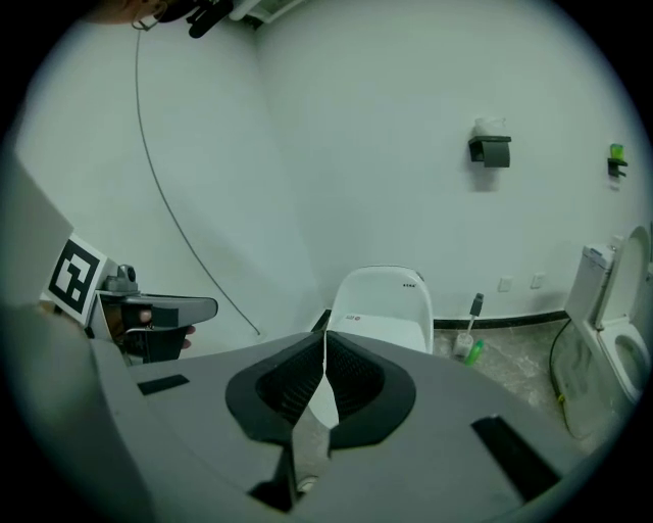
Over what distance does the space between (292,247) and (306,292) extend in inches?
12.81

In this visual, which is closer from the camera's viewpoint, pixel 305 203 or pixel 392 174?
pixel 392 174

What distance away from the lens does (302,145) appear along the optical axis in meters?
0.77

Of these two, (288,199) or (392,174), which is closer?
(392,174)

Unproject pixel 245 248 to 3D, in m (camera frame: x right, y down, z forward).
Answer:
(-0.371, -0.043, 0.651)

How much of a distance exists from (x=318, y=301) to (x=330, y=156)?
97.8 centimetres

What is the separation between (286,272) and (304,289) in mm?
208

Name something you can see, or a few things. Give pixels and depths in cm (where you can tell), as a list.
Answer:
- toilet (384, 303): 57.2 cm
- black holder (493, 151)

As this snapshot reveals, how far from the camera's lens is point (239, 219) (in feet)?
2.06

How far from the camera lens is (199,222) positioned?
0.47 m

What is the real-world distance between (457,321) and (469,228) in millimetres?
607

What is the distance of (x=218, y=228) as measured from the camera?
54.3 cm

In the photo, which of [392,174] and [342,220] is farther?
[342,220]

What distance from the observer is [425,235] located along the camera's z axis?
701mm

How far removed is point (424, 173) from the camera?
0.59m

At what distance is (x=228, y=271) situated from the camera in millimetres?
574

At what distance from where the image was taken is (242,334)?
600 millimetres

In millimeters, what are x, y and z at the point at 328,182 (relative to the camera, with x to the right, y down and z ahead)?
(4, -422, 809)
